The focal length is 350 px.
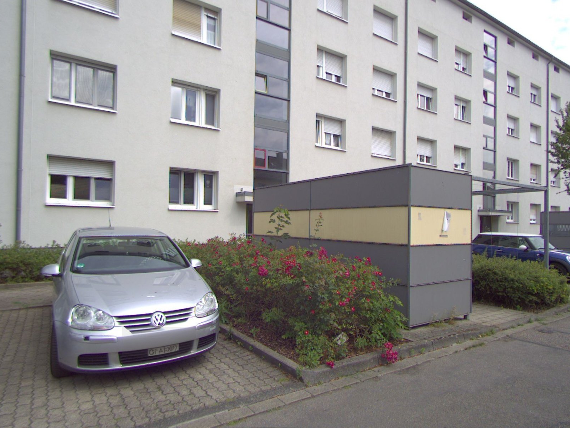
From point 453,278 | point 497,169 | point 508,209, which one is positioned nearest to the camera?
point 453,278

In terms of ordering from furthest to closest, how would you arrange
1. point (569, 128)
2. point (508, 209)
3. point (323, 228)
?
point (508, 209) > point (569, 128) > point (323, 228)

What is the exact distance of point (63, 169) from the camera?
32.3 feet

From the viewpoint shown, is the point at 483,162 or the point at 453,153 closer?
the point at 453,153

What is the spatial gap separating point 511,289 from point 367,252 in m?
3.31

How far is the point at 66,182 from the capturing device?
989cm

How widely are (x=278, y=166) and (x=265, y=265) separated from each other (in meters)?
10.5

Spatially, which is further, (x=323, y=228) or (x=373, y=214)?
(x=323, y=228)

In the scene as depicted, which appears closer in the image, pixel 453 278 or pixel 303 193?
pixel 453 278

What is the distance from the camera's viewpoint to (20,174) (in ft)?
29.7

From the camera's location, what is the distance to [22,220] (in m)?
9.06

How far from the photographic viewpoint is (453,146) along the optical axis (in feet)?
69.8

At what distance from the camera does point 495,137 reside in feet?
77.1

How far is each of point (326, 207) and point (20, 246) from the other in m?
7.22

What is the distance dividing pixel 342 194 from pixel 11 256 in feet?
24.2

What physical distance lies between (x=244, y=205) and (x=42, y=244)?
656cm

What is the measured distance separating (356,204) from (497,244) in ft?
29.2

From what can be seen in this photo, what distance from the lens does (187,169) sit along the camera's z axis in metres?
12.0

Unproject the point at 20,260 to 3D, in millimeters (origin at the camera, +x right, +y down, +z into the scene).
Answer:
(-6071, 1029, 7773)

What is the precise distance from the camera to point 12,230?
8.93 meters

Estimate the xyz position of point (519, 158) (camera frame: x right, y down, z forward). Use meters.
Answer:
(16.38, -3.72, 25.40)

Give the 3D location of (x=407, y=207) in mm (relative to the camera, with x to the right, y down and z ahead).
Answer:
(1744, -84, 5080)

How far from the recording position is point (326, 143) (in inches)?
615
